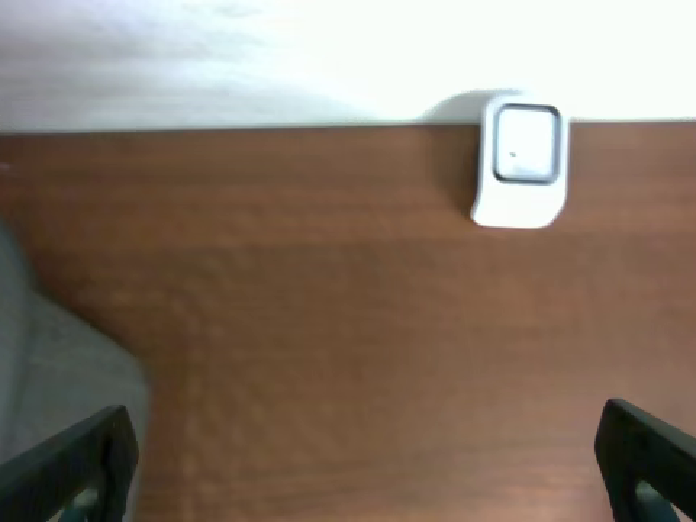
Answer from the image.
How much distance separates the camera from pixel [592, 284]? Reply in plain English.
Its depth is about 20.7 inches.
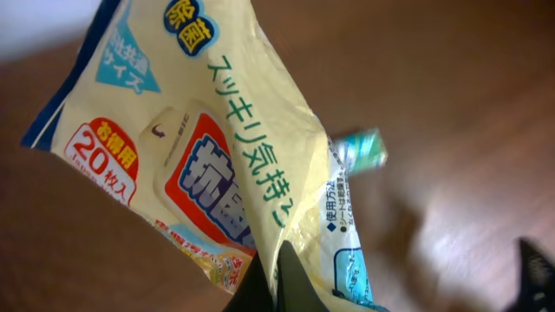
How much distance separates the camera from pixel [413, 249]? Reply in plain English.
Its depth is about 18.9 inches.
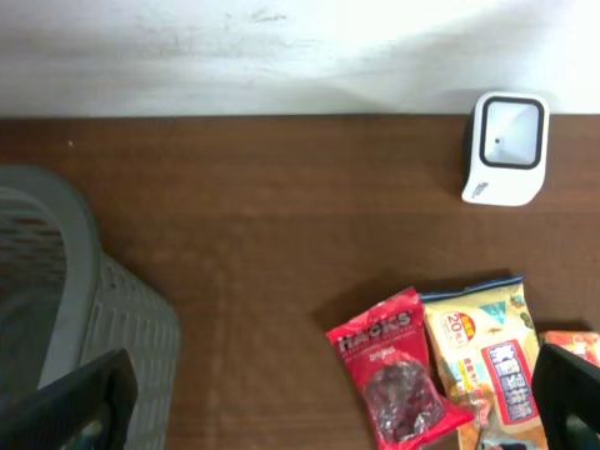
How much distance separates the camera from pixel [533, 55]? Reply in plain English.
Its depth is about 18.1 inches.
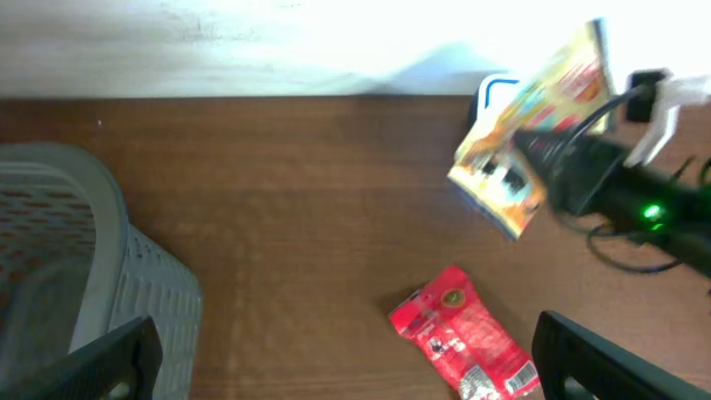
How much distance separates the camera from pixel [336, 210]? Reply in plain English.
Its depth is about 21.1 inches.
